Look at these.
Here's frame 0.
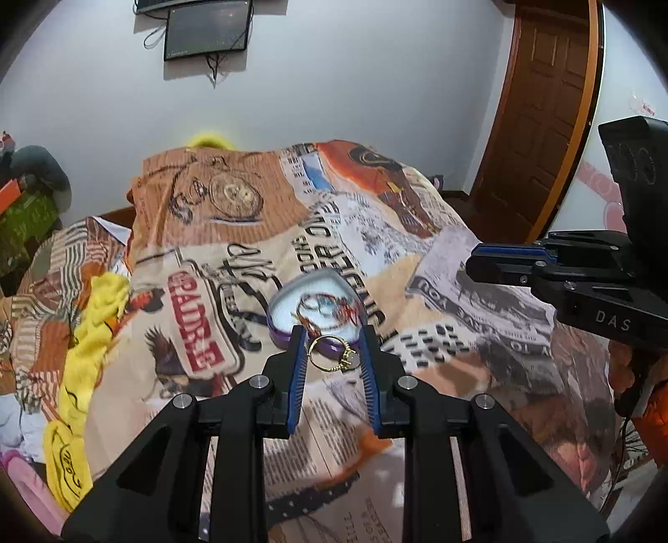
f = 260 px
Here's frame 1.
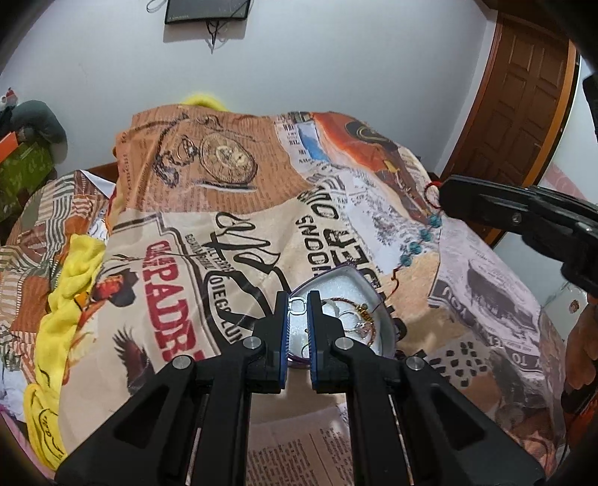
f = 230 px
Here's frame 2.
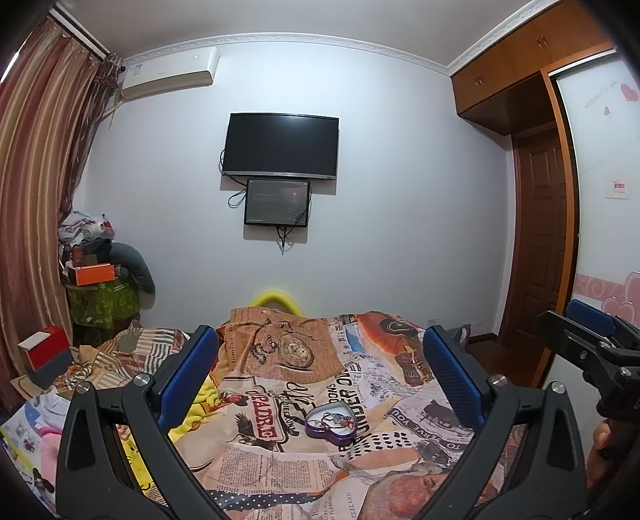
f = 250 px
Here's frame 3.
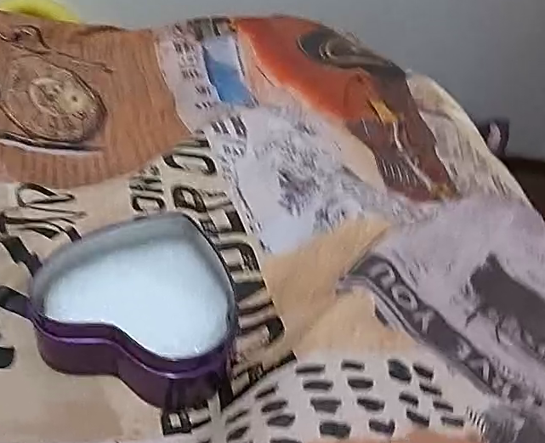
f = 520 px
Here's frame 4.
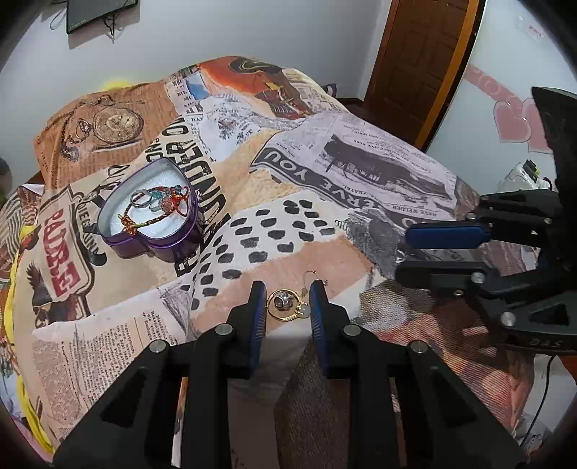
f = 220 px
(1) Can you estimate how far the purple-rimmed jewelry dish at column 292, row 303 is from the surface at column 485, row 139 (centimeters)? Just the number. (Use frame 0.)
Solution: 224
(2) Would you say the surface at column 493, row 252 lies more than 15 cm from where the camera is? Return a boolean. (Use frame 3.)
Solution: True
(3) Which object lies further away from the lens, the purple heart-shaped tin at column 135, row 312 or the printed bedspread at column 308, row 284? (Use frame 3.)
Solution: printed bedspread
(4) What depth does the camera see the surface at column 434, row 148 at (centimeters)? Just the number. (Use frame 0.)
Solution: 169
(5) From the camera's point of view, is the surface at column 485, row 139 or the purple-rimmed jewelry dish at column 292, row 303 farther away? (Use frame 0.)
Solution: surface at column 485, row 139
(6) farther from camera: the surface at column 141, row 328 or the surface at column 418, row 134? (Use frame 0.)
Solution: surface at column 418, row 134
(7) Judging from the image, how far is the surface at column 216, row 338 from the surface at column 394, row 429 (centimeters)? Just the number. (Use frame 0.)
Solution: 23
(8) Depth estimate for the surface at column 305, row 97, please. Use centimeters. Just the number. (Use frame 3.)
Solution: 68
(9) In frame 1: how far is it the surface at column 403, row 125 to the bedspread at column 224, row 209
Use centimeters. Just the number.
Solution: 165
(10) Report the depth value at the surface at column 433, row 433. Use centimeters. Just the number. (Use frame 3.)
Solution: 19
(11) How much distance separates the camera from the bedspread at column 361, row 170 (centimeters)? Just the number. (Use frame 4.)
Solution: 24
